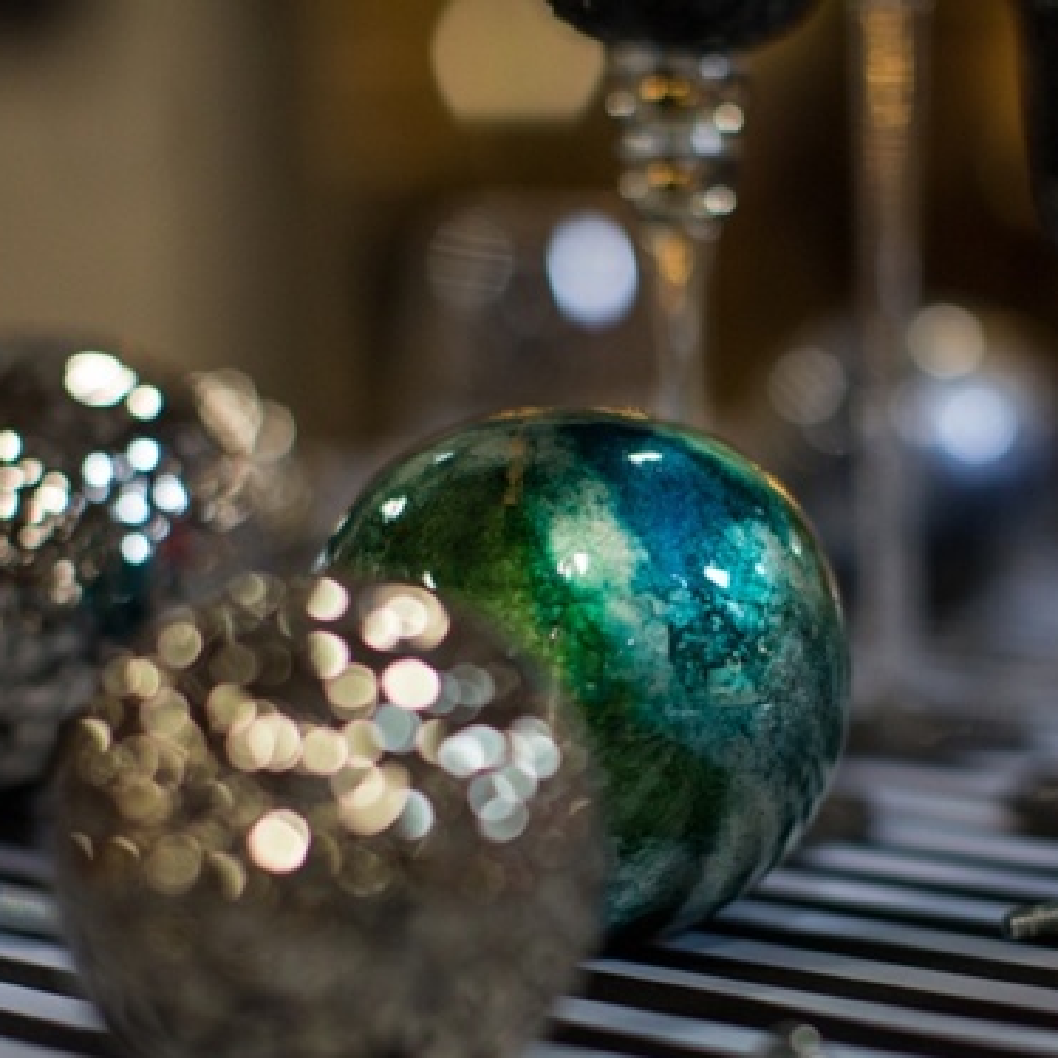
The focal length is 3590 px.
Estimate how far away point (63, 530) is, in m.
0.810
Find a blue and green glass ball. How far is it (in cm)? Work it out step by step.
Location: (637, 626)
Opposite edges: (473, 422), (801, 830)
Apparent size = sqrt((801 - 473)^2 + (830 - 422)^2) = 523 px
Actual size ≈ 10.4 cm
Distance = focal length * actual size / apparent size = 3590 * 10.4 / 523 = 71.4 cm
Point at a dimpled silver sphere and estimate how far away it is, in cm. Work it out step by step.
Location: (326, 850)
Opposite edges: (77, 719), (570, 980)
Apparent size = sqrt((570 - 77)^2 + (980 - 719)^2) = 558 px
Actual size ≈ 9.5 cm
Distance = focal length * actual size / apparent size = 3590 * 9.5 / 558 = 61.1 cm
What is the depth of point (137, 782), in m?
0.612
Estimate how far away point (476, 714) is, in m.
0.619
